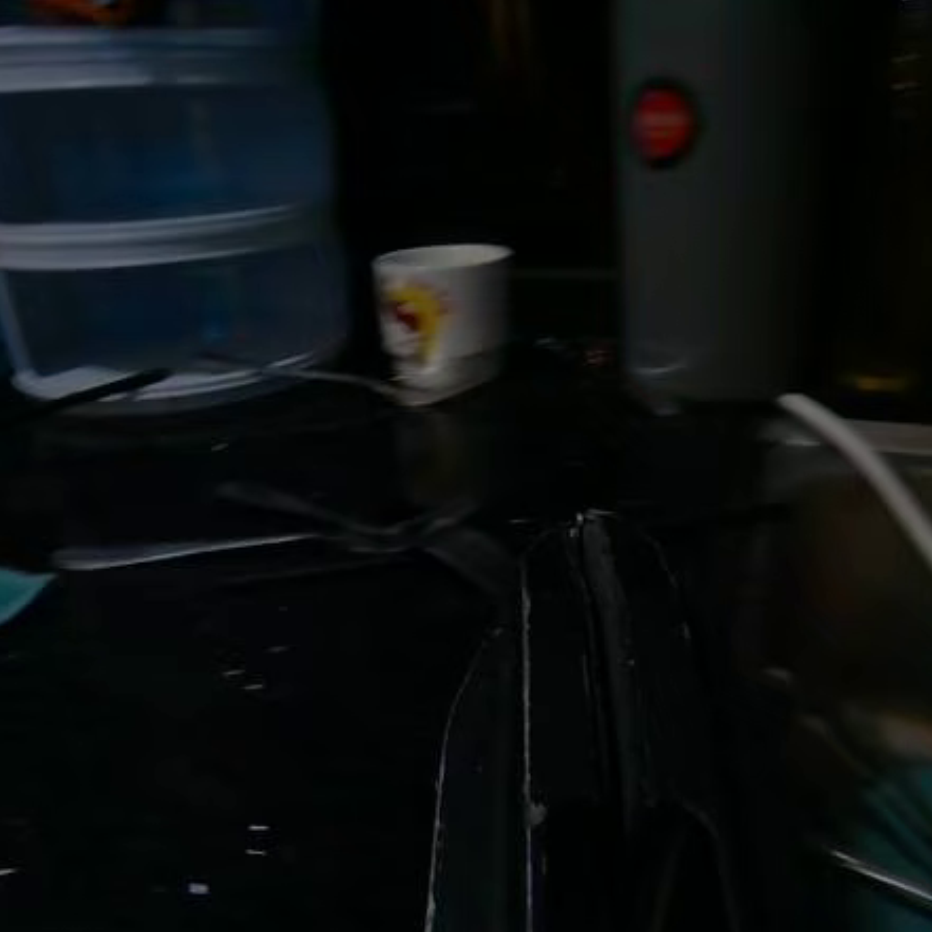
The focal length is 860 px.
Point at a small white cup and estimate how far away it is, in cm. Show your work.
Position in the image: (438, 292)
Opposite edges: (381, 322), (506, 322)
Size in pixels = 506 - 381 = 125 px
True size ≈ 7.9 cm
Distance from the camera = focal length × true size / size in pixels = 860 × 7.9 / 125 = 54.4 cm
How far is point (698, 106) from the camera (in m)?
0.443
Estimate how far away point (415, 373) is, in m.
0.548
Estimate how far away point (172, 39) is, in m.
0.476
